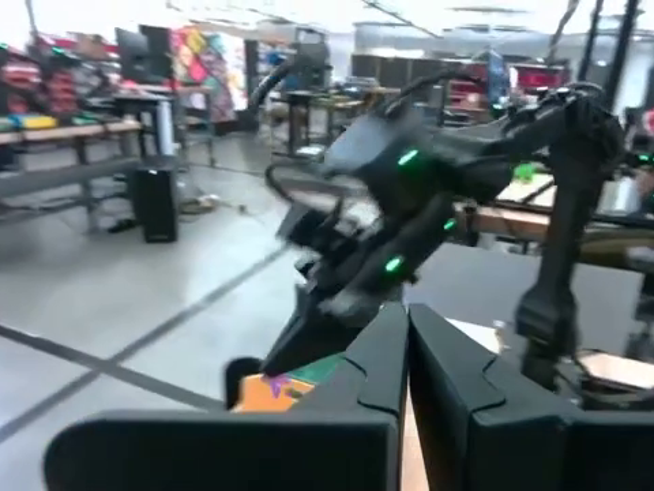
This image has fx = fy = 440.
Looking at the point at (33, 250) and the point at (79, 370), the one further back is the point at (33, 250).
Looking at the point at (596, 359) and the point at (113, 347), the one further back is the point at (113, 347).
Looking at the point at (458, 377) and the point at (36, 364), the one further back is the point at (36, 364).
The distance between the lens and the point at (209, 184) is 4.79 m.
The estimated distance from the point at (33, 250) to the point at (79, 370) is 1.63 m.
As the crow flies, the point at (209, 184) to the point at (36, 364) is 2.96 m.
